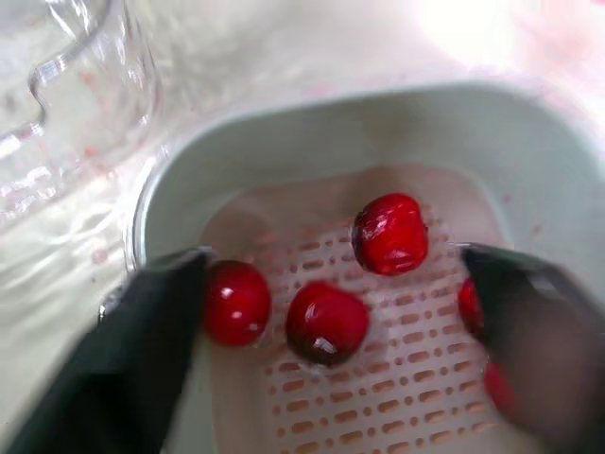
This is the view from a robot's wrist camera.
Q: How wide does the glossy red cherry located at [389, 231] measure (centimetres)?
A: The glossy red cherry located at [389, 231] is approximately 2.9 cm in width.
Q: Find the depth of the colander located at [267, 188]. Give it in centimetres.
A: Looking through the camera, the colander located at [267, 188] is about 16.1 cm away.
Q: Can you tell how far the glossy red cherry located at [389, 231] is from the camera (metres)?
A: The glossy red cherry located at [389, 231] lies at roughly 0.144 m from the camera.
